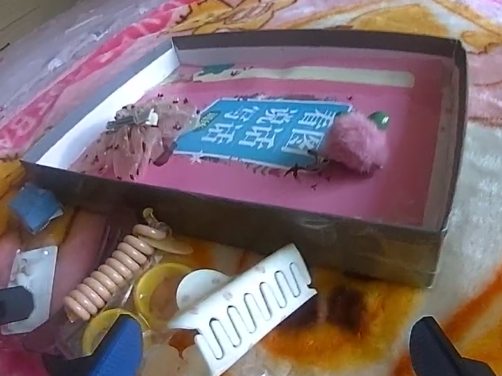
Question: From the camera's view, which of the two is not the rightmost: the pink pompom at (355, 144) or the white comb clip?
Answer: The white comb clip

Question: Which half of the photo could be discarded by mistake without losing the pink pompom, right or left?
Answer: Left

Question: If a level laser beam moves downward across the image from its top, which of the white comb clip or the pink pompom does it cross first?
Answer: The pink pompom

